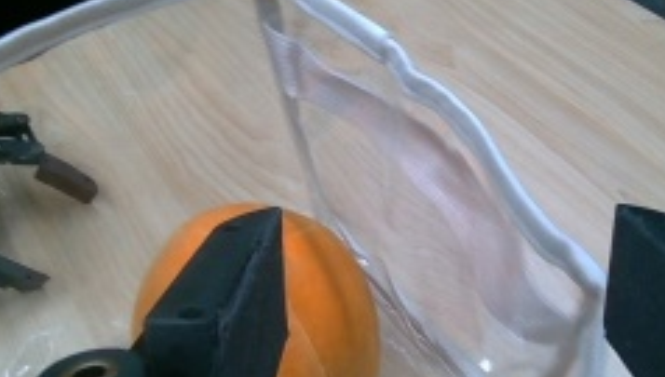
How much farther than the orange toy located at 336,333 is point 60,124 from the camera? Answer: 25.5cm
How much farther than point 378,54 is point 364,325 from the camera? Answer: 5.5cm
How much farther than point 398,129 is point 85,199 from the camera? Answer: 19.3cm
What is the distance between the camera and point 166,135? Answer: 48.7cm
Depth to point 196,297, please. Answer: 7.5cm
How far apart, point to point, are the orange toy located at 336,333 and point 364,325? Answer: 2.4cm
